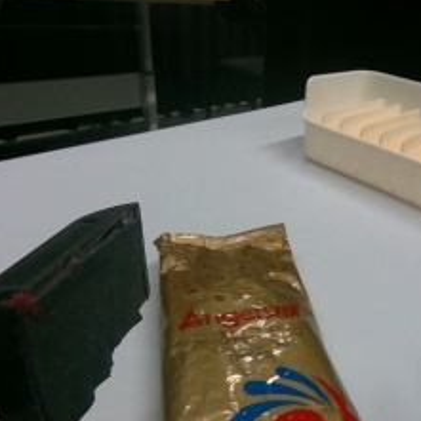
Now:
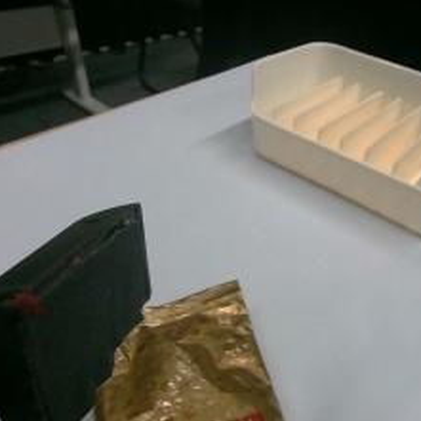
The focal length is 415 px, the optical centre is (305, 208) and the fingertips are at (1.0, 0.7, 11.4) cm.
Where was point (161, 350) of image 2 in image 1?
[217, 263]
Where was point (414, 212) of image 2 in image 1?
out of view
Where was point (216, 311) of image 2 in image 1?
[263, 244]
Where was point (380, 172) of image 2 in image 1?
[413, 160]
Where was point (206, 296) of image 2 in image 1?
[255, 233]
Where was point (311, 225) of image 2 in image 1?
[351, 208]
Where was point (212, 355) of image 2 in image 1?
[259, 269]
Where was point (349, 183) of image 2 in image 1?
[386, 175]
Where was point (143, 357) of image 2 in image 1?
[202, 264]
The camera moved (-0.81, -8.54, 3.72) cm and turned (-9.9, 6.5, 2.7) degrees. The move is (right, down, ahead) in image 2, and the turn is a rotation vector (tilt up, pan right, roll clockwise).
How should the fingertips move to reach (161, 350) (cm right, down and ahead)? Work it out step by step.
Same point in image 1: (217, 263)
Lens distortion: small
Corrected for the turn = (217, 263) rotated by (9.9, -6.5, -2.7) degrees = (168, 197)
Disparity in y = 197 - 350 = -153 px
Pixels from centre = 197 - 208 = -11 px
Depth = (focal length × move down - pixels from centre × move ahead) / disparity = (415 × (-8.54) - (-11) × 3.72) / (-153) = (-3544.1 - (-40.92)) / (-153) = -3503.18 / (-153) = 22.9 cm
Right of the camera = (x - centre x) × depth / focal length = (161 - 305) × 22.9 / 415 = -7.9 cm
Down from the camera = (y - centre y) × depth / focal length = (350 - 208) × 22.9 / 415 = 7.8 cm
From the fingertips = (right, down, depth) - fingertips = (-7.9, 7.8, 22.9) - (1.0, 0.7, 11.4) = (-8.9, 7.1, 11.5) cm
If I closed now, would that point be between the fingertips? no
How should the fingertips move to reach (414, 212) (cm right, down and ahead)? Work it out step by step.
Same point in image 1: out of view, so can't triangulate
Estimated depth ≈ 35.0 cm
Right of the camera = (x - centre x) × depth / focal length = (414 - 305) × 35.0 / 415 = 9.2 cm
Down from the camera = (y - centre y) × depth / focal length = (212 - 208) × 35.0 / 415 = 0.3 cm
From the fingertips = (right, down, depth) - fingertips = (9.2, 0.3, 35.0) - (1.0, 0.7, 11.4) = (8.2, -0.4, 23.6) cm
If I closed now, would that point be between the fingertips? no
